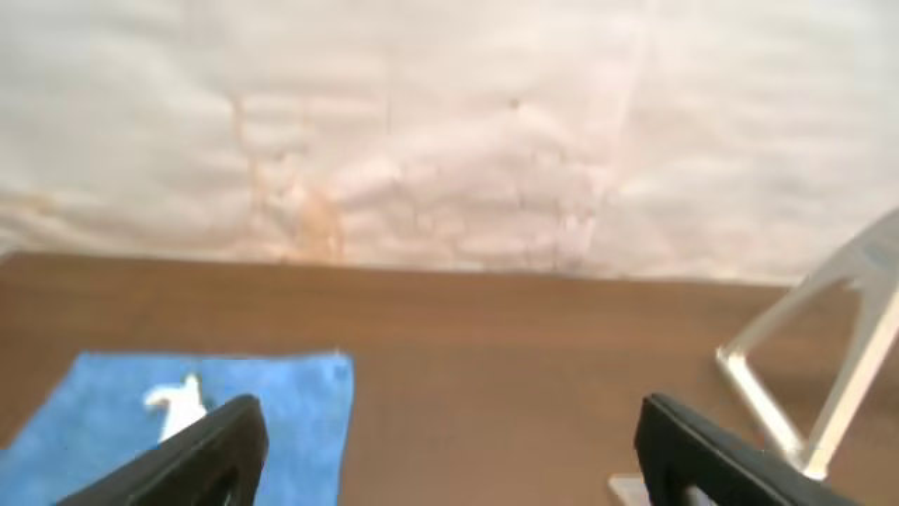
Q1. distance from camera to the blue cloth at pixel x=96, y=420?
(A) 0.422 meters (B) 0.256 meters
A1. (A) 0.422 meters

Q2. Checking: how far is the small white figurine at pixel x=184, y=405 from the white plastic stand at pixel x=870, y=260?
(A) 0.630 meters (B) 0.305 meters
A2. (A) 0.630 meters

